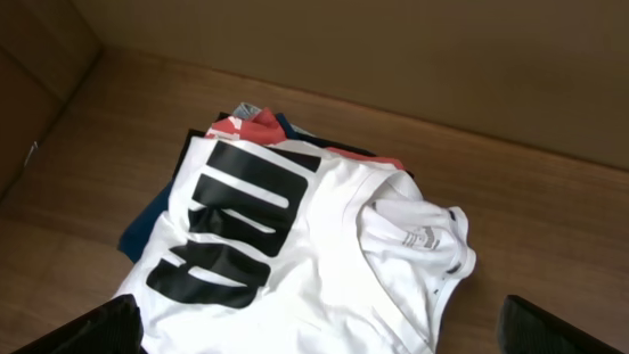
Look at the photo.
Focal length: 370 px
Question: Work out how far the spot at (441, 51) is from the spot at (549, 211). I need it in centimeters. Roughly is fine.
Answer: 24

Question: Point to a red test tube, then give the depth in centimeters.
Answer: not in view

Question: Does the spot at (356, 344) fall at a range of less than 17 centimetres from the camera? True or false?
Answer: false

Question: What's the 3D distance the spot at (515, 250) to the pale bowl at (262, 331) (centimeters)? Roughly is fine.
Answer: pale bowl not found

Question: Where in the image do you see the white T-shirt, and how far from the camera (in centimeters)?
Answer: (300, 274), 27 centimetres

